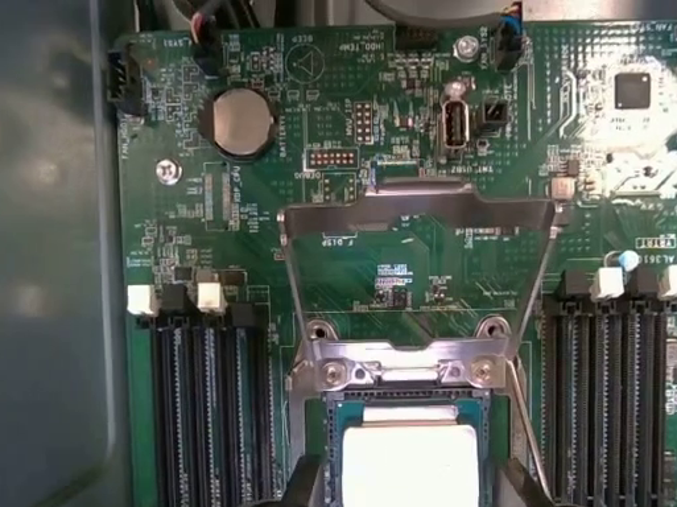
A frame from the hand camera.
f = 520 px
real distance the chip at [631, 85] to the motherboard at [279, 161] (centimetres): 11
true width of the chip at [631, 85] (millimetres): 11
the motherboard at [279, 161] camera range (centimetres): 16
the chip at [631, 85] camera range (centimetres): 16
